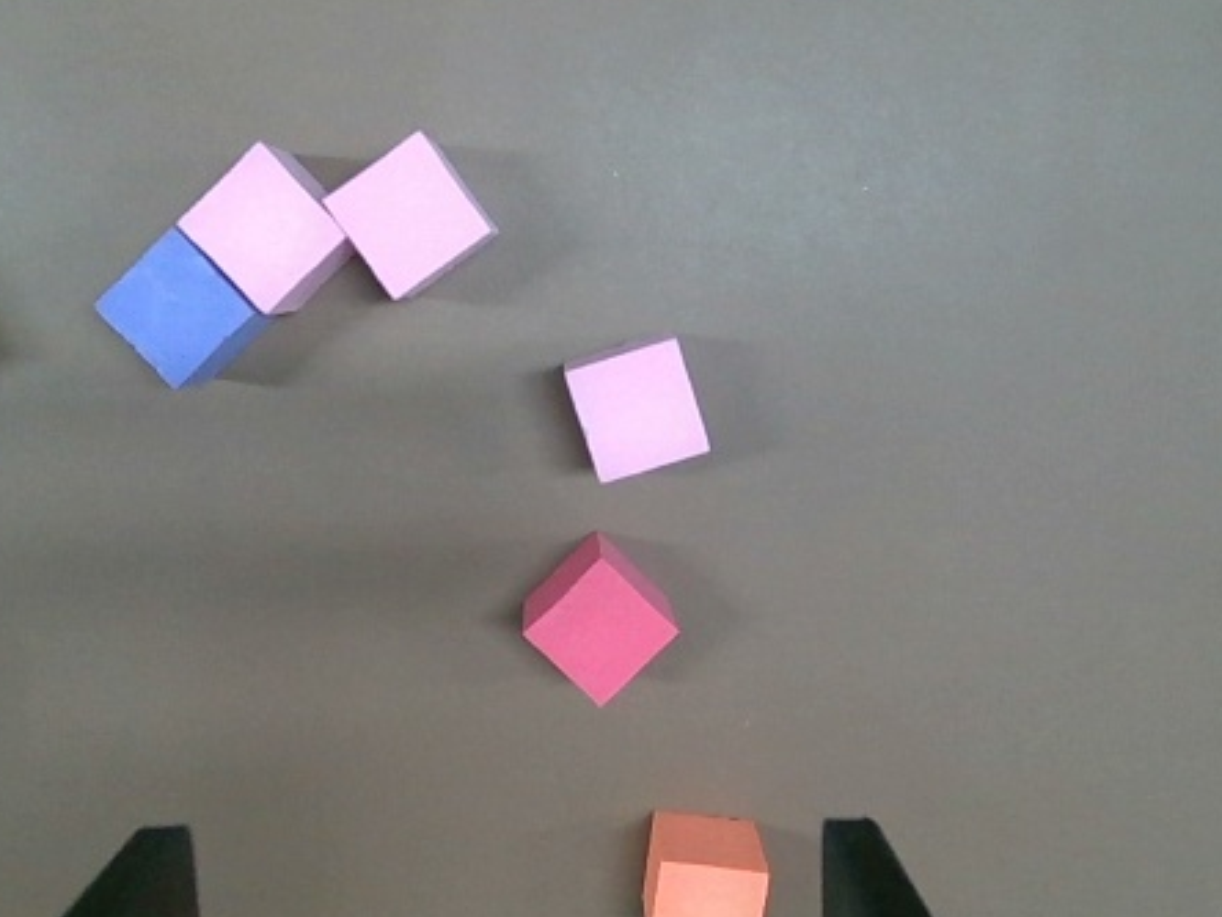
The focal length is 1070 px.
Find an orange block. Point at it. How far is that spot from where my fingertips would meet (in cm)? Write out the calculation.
Where the fingertips would meet: at (511, 835), depth ~ 16.4 cm
Orange block: at (711, 888), depth ~ 59.0 cm
Ahead = object depth - fingertip depth = 59.0 - 16.4 = 42.6 cm
Right of the fingertips ~ 8.3 cm
Down from the fingertips ~ 18.5 cm
Total distance = sqrt(ahead**2 + right**2 + down**2) = sqrt(42.6**2 + 8.3**2 + 18.5**2) = 47.2 cm
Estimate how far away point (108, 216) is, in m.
0.581
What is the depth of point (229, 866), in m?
0.648
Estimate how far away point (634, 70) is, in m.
0.567
